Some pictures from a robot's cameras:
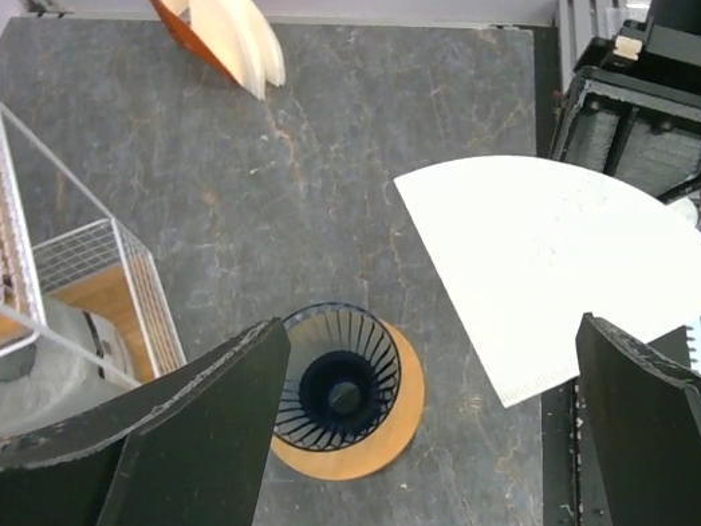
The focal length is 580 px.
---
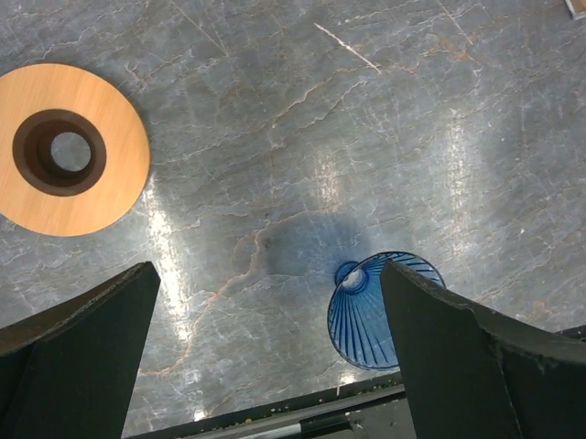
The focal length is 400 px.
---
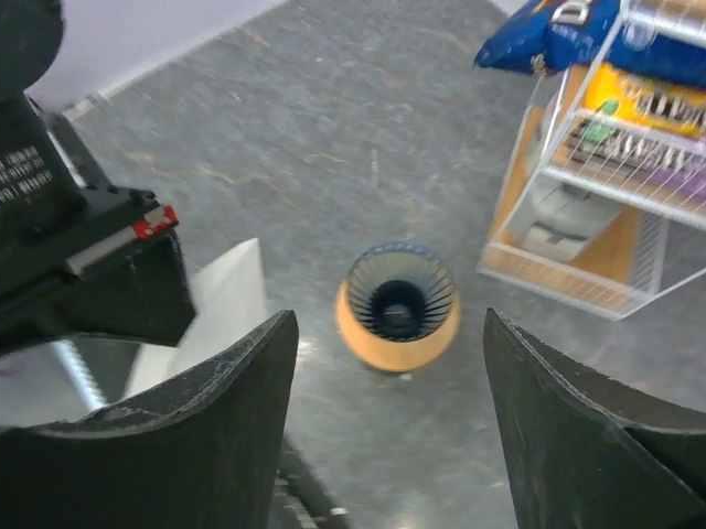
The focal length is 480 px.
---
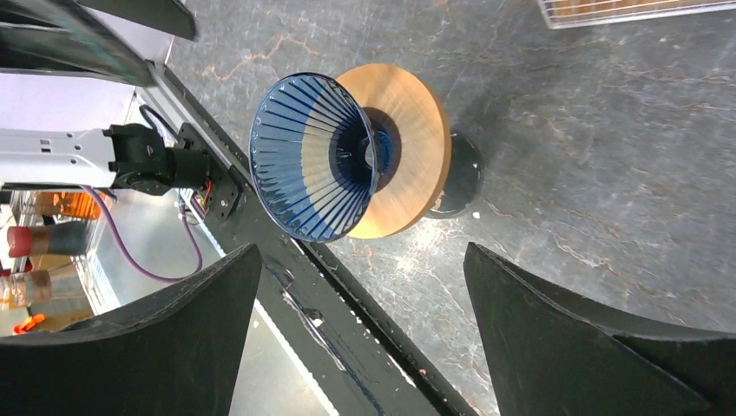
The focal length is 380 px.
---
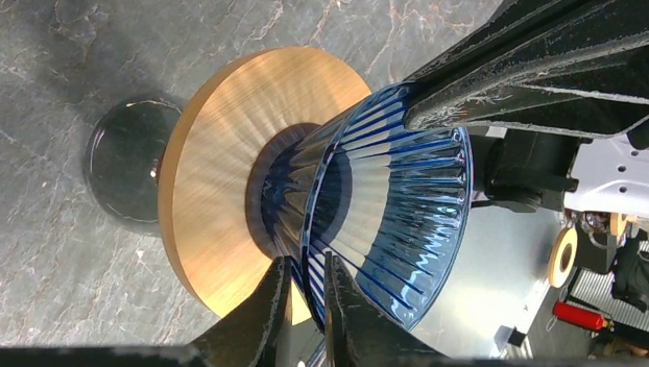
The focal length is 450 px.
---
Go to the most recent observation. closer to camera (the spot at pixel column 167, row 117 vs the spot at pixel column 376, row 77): The spot at pixel column 167, row 117.
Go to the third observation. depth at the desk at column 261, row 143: 730 mm.
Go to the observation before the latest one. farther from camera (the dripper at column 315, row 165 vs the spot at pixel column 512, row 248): The spot at pixel column 512, row 248.
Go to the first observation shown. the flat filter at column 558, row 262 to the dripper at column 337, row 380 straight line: 247 mm.
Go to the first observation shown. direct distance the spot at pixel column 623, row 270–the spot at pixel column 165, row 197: 566 mm.
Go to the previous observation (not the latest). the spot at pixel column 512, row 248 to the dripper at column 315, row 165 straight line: 199 mm.
